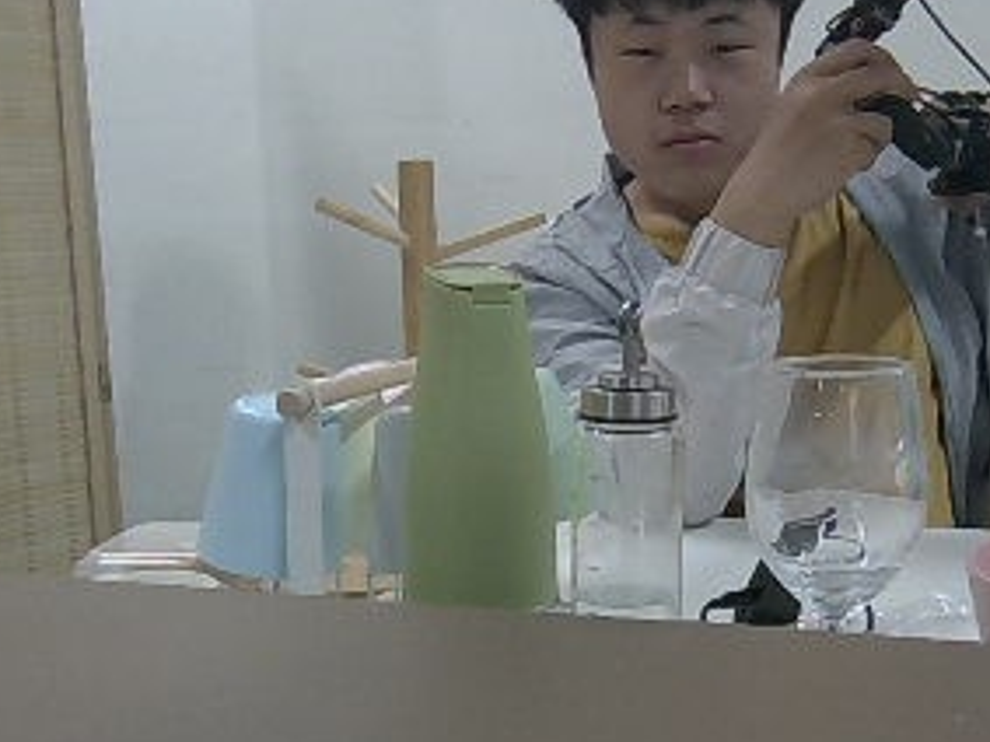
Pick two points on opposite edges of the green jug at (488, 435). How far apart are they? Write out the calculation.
True size ≈ 5.7 cm
Edges: (414, 435), (543, 435)
Size in the image = 543 - 414 = 129 px
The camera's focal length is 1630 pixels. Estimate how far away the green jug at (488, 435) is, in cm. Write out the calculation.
Distance = focal length · true size / size in the image = 1630 · 5.7 / 129 = 72.0 cm
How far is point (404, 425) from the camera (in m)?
0.83
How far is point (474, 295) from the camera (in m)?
0.69
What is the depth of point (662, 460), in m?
0.86
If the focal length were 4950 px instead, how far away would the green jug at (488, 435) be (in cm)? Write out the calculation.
Distance = focal length · true size / size in the image = 4950 · 5.7 / 129 = 218.7 cm
